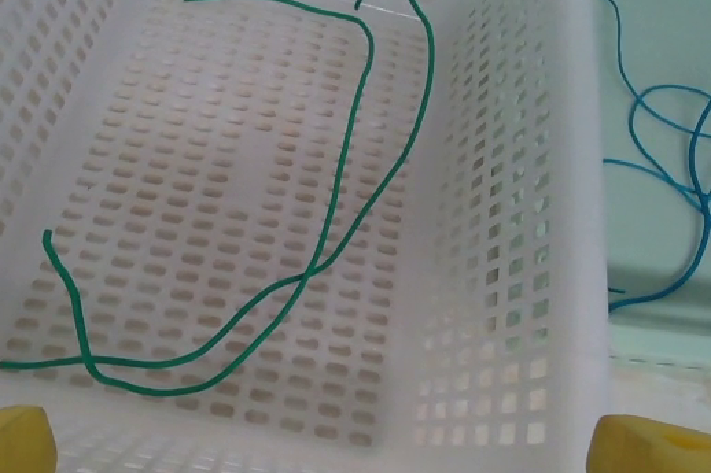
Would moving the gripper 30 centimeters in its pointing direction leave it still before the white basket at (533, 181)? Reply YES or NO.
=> NO
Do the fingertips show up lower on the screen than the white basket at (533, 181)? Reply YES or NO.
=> YES
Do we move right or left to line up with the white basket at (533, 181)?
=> right
